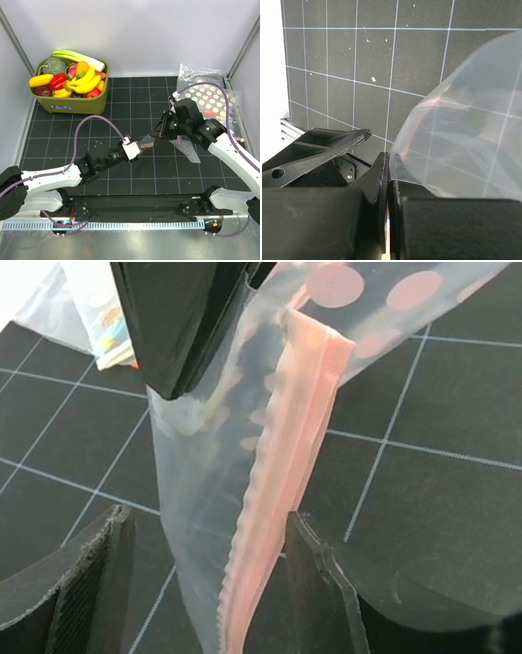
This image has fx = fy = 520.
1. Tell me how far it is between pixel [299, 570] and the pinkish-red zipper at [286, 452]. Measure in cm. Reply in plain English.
I'd say 3.2 centimetres.
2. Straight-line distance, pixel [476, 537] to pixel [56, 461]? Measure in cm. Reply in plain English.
~35.6 centimetres
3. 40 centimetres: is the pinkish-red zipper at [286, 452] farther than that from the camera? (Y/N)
N
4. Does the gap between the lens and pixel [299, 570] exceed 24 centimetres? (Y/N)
N
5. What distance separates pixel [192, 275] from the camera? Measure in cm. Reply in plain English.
Depth: 12.2 centimetres.
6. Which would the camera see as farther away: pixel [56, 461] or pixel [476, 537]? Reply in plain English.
Pixel [56, 461] is further.
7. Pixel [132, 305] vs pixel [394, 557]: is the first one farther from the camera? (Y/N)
N
